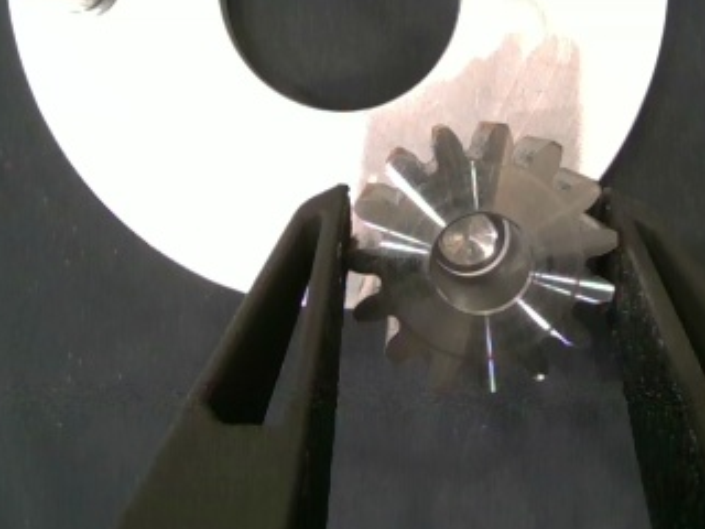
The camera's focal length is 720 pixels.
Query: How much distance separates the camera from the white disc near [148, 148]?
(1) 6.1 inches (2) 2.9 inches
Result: (1) 6.1 inches
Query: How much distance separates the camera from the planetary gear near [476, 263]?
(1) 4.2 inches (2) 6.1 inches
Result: (1) 4.2 inches
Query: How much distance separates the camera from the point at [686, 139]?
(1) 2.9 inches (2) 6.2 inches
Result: (2) 6.2 inches
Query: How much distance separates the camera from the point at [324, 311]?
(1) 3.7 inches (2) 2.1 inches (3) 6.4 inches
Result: (1) 3.7 inches
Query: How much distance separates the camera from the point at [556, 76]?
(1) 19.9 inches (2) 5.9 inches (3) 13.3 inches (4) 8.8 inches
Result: (2) 5.9 inches
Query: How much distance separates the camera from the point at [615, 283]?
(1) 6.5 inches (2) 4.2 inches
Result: (2) 4.2 inches
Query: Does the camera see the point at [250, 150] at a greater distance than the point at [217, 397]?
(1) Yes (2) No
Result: (1) Yes
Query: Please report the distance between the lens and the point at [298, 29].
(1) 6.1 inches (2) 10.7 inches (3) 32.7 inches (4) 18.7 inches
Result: (1) 6.1 inches
